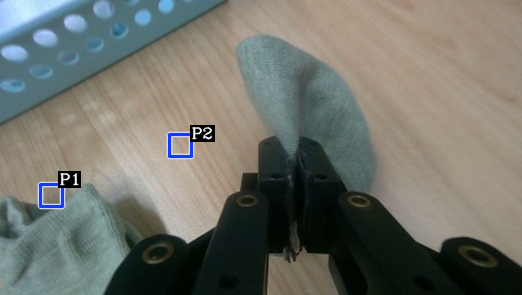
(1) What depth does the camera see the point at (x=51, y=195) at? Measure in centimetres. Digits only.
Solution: 14.2
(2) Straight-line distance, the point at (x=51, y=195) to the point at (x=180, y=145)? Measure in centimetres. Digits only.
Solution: 7.3
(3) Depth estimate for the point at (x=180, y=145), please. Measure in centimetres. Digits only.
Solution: 15.2
